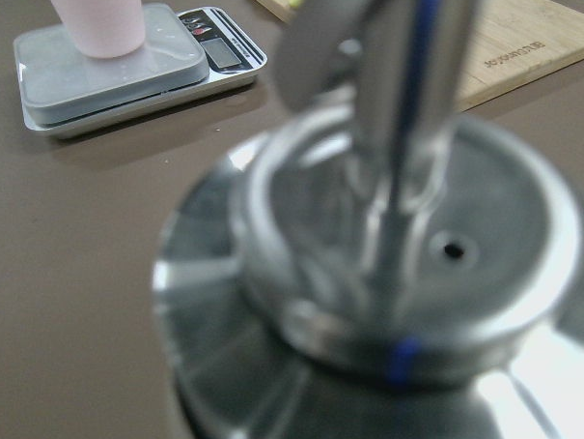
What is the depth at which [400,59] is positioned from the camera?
0.103 metres

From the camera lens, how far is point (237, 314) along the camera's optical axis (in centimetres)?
12.8

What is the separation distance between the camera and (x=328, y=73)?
11.2cm

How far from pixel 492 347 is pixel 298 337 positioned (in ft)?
0.163

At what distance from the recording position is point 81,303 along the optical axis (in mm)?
259

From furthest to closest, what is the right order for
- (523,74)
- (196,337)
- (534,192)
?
(523,74) > (534,192) > (196,337)

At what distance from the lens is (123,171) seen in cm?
33.6

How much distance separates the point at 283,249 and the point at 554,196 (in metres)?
0.095

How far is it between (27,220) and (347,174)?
25.8cm

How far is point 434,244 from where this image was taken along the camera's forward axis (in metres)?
0.131

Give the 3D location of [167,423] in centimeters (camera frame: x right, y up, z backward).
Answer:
(-5.9, -9.6, -21.1)

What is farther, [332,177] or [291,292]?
[332,177]

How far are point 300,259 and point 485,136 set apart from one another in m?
0.084

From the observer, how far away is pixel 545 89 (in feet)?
1.252

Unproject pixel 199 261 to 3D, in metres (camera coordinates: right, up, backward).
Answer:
(-0.030, -0.014, -0.145)

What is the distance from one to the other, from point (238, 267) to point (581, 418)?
3.85 inches

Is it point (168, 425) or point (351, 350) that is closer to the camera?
point (351, 350)

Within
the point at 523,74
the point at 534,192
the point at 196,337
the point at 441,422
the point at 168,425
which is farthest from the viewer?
the point at 523,74

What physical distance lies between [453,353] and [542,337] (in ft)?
0.090

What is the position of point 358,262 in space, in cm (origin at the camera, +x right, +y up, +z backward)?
(1.9, -1.2, -12.8)

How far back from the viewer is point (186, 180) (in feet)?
1.069

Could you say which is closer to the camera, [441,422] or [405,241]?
[441,422]

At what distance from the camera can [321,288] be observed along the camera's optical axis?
123 mm
